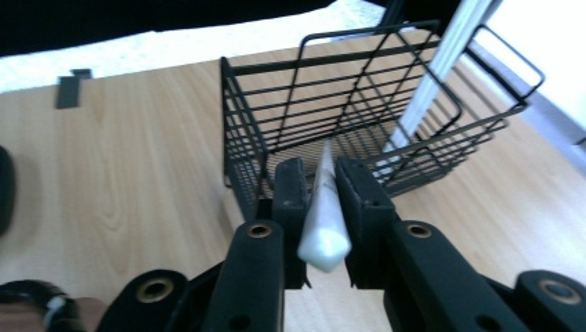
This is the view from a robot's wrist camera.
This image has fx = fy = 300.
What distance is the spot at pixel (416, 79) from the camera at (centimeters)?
I'd estimate 41.5 cm.
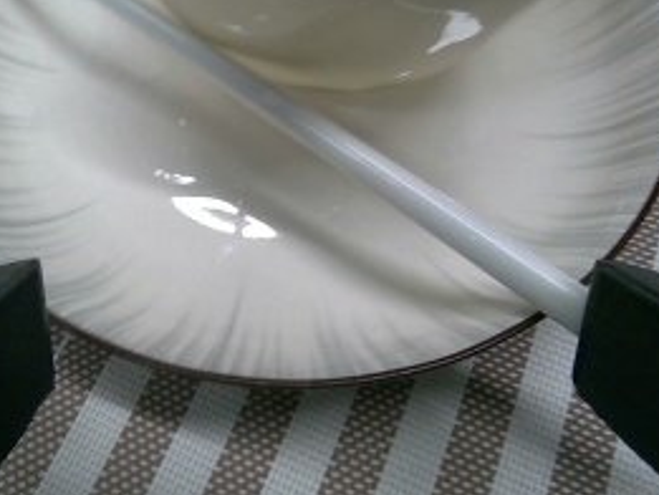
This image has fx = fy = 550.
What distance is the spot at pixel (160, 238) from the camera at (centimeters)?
I'd estimate 13.0 cm.
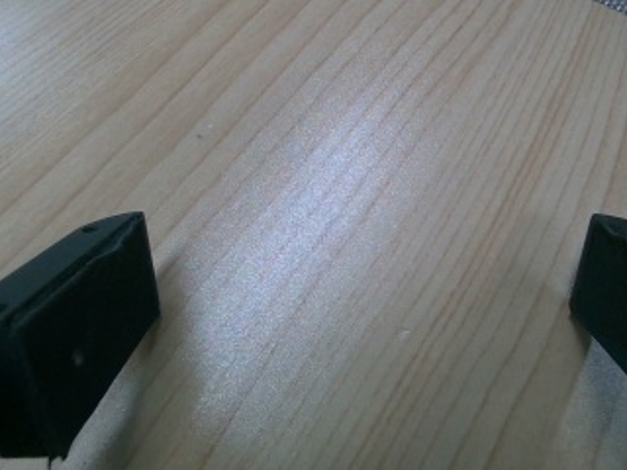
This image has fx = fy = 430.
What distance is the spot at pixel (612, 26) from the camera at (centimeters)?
I'd estimate 12.6 cm.
